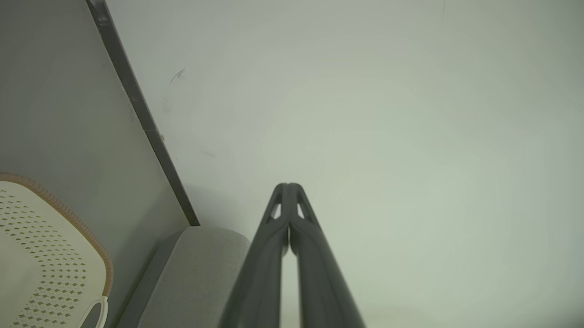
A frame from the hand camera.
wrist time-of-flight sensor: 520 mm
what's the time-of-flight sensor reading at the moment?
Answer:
it's reading 520 mm.
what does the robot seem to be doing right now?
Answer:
it doesn't seem to be handling anything, just pointing its empty gripper towards a blank pale surface.
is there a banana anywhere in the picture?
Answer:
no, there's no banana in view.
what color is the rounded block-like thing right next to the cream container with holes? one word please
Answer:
grey
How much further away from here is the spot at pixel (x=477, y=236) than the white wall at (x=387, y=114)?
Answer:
0.144m
